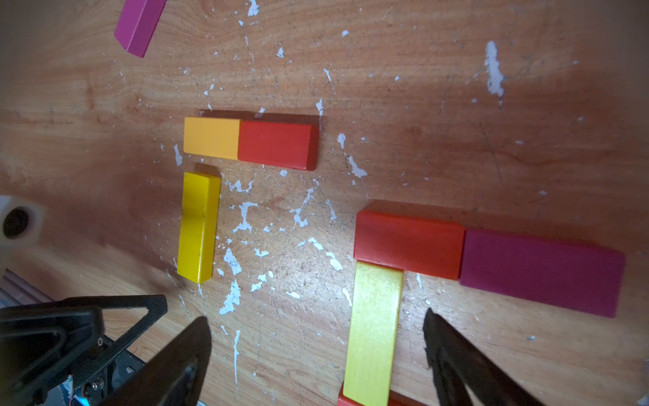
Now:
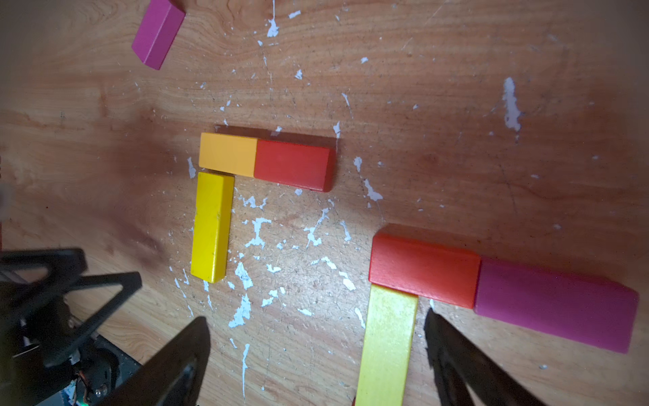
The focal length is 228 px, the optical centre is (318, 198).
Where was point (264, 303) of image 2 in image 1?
[253, 289]
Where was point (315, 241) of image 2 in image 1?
[302, 222]
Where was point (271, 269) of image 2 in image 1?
[259, 253]
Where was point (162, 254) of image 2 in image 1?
[152, 244]
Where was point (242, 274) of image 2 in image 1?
[231, 260]
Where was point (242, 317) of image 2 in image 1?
[232, 304]
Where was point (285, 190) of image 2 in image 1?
[270, 172]
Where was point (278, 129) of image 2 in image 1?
[261, 110]
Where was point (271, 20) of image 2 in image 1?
[251, 0]
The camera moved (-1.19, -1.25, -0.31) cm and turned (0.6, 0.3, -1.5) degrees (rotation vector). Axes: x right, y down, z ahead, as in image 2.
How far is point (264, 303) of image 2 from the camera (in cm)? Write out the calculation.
Same point in image 1: (253, 289)
Lens distortion: small, but non-square pixels can throw off triangulation
Estimated depth ≈ 20.0 cm
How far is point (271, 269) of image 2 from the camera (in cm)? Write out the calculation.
Same point in image 1: (259, 253)
Lens distortion: small
Corrected for the turn = (259, 253) rotated by (-0.6, -0.3, 1.5) degrees = (256, 254)
Disparity in x = 256 - 271 = -15 px
Pixels from centre = 256 - 318 = -62 px
Depth = (focal length * move right - pixels from centre * move ahead) / disparity = (228 * (-1.19) - (-62) * (-0.31)) / (-15) = (-271.32 - 19.22) / (-15) = -290.54 / (-15) = 19.4 cm
